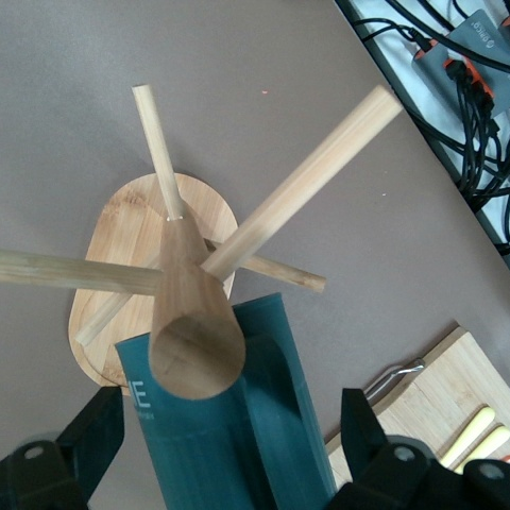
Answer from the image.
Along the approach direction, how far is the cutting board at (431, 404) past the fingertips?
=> About 300 mm.
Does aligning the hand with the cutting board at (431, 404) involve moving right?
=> Yes.
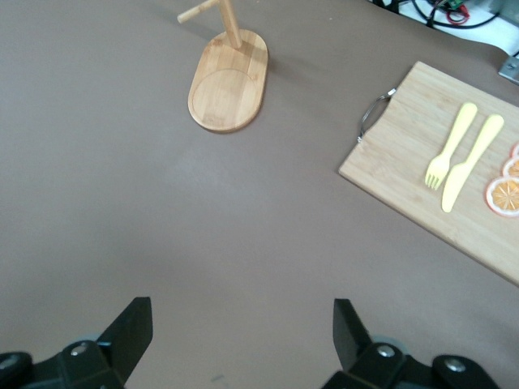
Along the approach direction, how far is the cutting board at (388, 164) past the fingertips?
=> About 331 mm.
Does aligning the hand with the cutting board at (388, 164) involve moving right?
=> Yes.
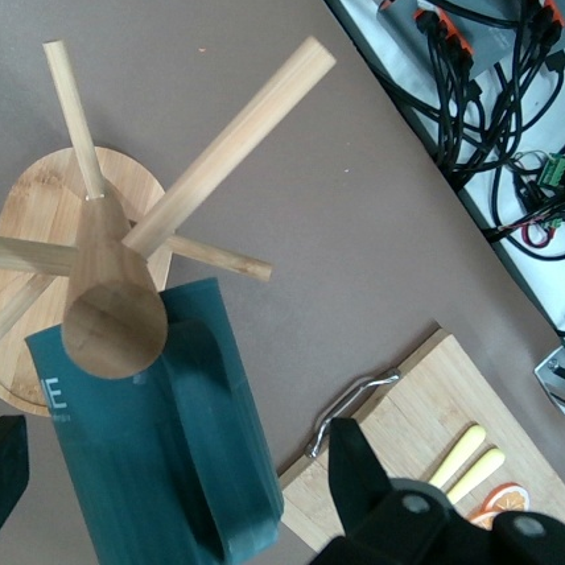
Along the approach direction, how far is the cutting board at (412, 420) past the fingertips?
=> About 317 mm.
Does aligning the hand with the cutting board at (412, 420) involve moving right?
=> Yes.
